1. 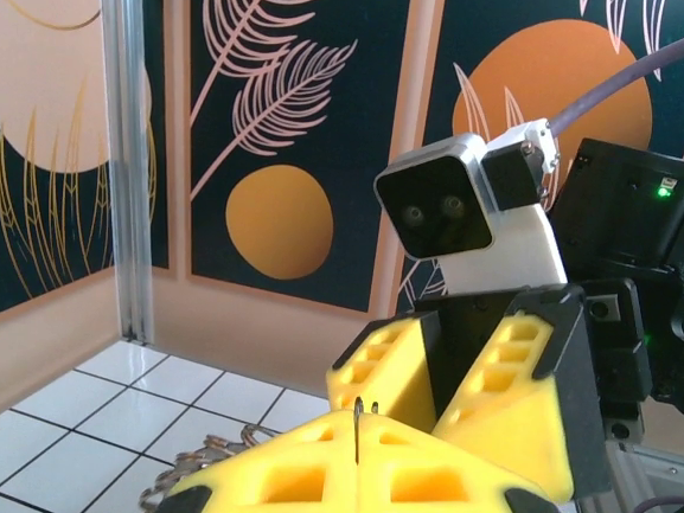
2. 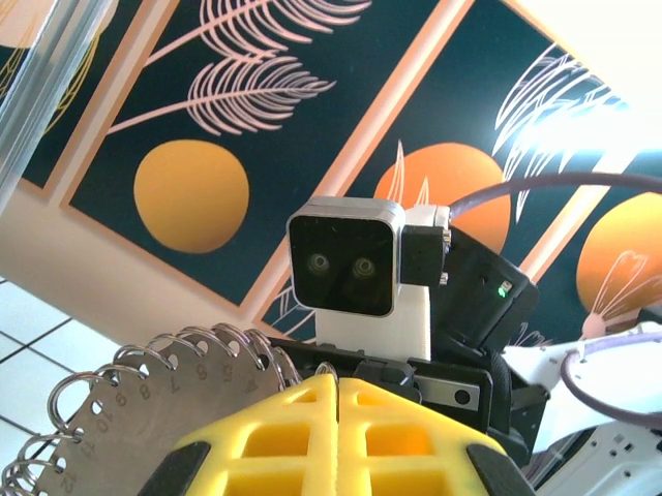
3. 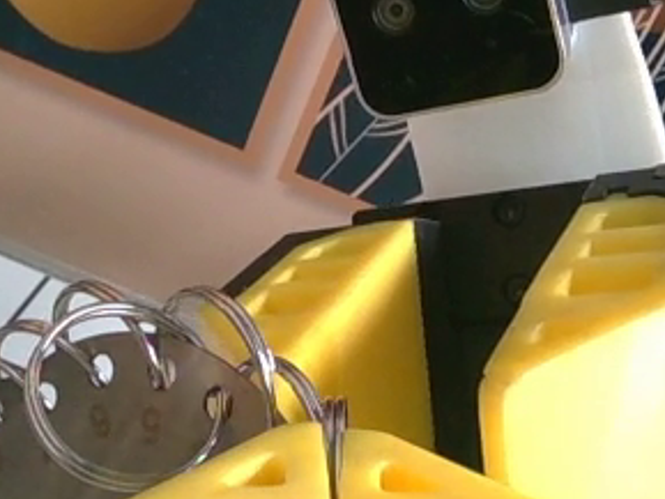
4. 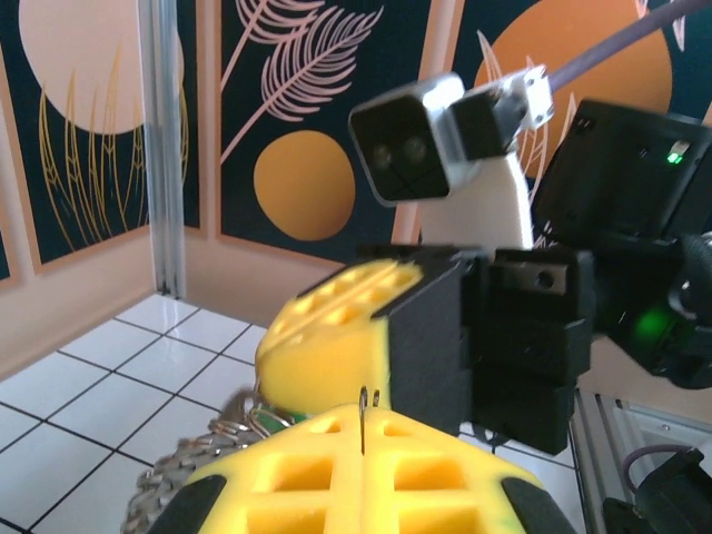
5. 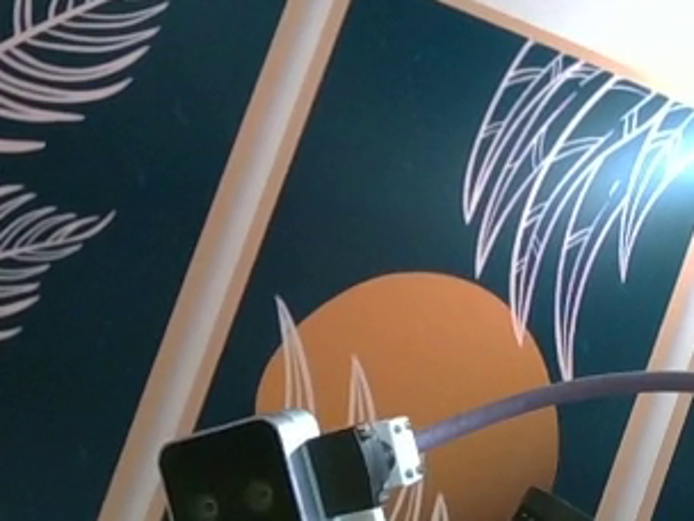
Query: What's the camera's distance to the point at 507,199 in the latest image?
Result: The point at 507,199 in the latest image has a depth from the camera of 67.6cm.
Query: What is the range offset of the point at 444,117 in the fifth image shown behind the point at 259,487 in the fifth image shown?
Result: Subtracting the depth of the point at 259,487 in the fifth image shown from that of the point at 444,117 in the fifth image shown gives 42.5cm.
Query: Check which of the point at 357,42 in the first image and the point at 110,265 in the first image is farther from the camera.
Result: For the point at 357,42 in the first image versus the point at 110,265 in the first image, the deeper object is the point at 110,265 in the first image.
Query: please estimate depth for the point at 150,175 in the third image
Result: The distance between the lens and the point at 150,175 in the third image is 69.8cm.
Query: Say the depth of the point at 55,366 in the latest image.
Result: From where the picture was taken, the point at 55,366 in the latest image is about 63.7cm away.
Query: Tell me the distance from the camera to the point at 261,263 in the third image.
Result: The estimated depth of the point at 261,263 in the third image from the camera is 16.2cm.
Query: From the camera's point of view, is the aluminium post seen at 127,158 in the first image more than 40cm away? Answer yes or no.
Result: yes
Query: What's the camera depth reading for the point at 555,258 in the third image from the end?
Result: The image puts the point at 555,258 in the third image from the end at a depth of 12.7cm.
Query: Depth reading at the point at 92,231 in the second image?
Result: The image puts the point at 92,231 in the second image at a depth of 64.0cm.
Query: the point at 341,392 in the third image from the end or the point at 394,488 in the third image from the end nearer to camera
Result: Comparing how far the point at 341,392 in the third image from the end and the point at 394,488 in the third image from the end are from the camera, the nearer is the point at 394,488 in the third image from the end.
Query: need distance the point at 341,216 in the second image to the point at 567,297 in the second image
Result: Taking depth into account, the point at 341,216 in the second image and the point at 567,297 in the second image are 67.7cm apart.
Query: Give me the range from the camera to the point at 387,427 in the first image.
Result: The scene depth at the point at 387,427 in the first image is 8.3cm.
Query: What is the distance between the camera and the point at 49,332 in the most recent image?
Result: In camera coordinates, the point at 49,332 in the most recent image has a depth of 63.8cm.
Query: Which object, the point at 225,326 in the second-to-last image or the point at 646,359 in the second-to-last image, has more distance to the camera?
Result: Checking the point at 225,326 in the second-to-last image against the point at 646,359 in the second-to-last image, the farther from the camera turns out to be the point at 225,326 in the second-to-last image.
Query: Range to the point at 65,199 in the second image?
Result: The z-distance from the camera to the point at 65,199 in the second image is 62.9cm.
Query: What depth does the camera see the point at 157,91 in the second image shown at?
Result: Along the camera's viewing axis, the point at 157,91 in the second image shown is 60.1cm out.
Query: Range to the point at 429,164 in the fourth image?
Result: The point at 429,164 in the fourth image appears at a camera distance of 16.2cm.
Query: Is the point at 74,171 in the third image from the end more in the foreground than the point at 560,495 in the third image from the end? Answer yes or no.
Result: no
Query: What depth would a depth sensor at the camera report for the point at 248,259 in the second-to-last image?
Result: The camera sees the point at 248,259 in the second-to-last image at a depth of 79.3cm.
